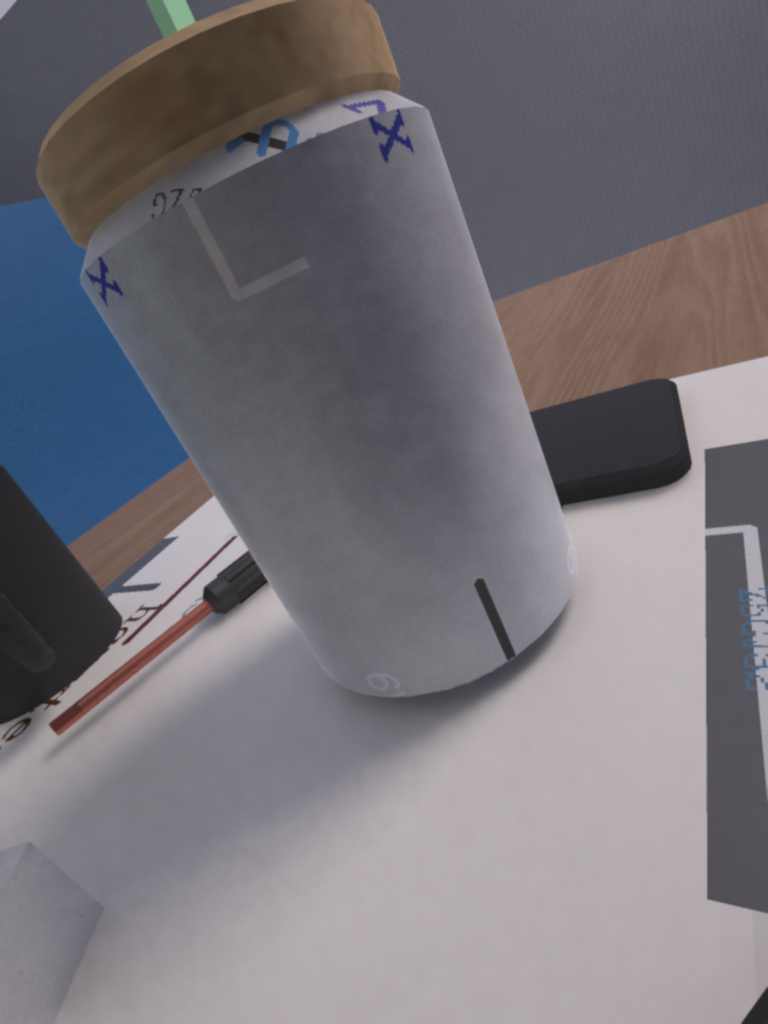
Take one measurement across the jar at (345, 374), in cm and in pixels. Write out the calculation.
Physical span ≈ 12.9 cm
Edge pixels: (171, 35), (497, 668)
Span in pixels = √((497 − 171)² + (668 − 35)²) = 712 px
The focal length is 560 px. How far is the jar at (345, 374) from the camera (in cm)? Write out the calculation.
Depth = focal length × physical span ÷ span in pixels = 560 × 12.9 ÷ 712 = 10.1 cm
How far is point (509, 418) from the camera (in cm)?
12.0
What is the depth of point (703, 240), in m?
0.433
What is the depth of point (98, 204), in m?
0.094
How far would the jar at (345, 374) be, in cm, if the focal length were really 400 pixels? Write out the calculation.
Depth = focal length × physical span ÷ span in pixels = 400 × 12.9 ÷ 712 = 7.2 cm
